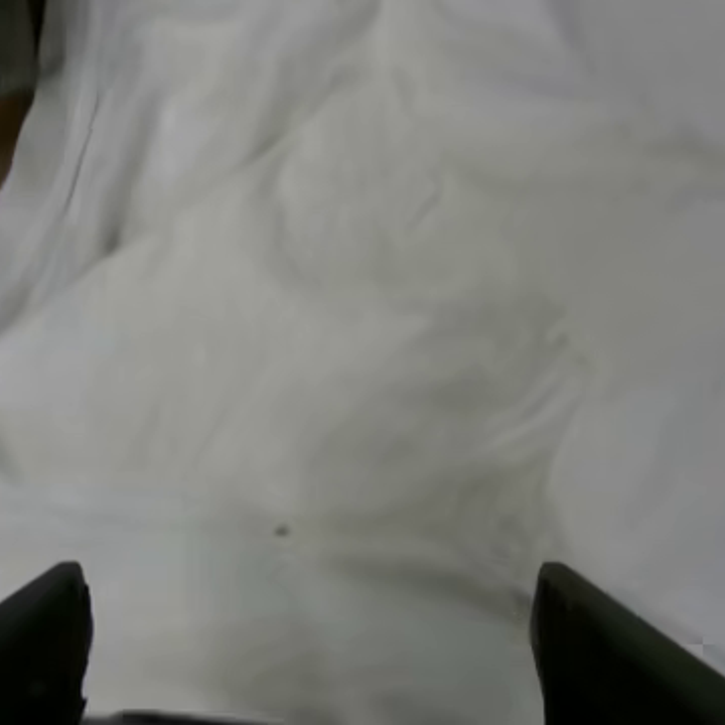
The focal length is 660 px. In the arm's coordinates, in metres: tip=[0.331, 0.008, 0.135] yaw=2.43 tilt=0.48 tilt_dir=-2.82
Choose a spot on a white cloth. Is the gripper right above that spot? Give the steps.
White cloth: pixel (385, 329)
Where the gripper would land: (210, 436)
Gap right in the picture ≈ 0.065 m
Gap up in the picture ≈ 0.040 m
Picture right, in the arm's axes = (cos(yaw), sin(yaw)) = (cos(2.43), sin(2.43)) = (-0.757, 0.653)
Picture up, in the arm's axes = (-sin(yaw), cos(yaw)) = (-0.653, -0.757)
Move = gap right × picture right + gap up × picture up = 0.065 × (-0.757, 0.653) + 0.040 × (-0.653, -0.757) = (-0.075, 0.012) m
New position = tip + move = (0.331, 0.008) + (-0.075, 0.012) = (0.256, 0.020) m
Length of the move = √((-0.075)² + 0.012²) = 0.076 m
Lined up (within 0.02 m)? 0.076 ≥ 0.02, so no
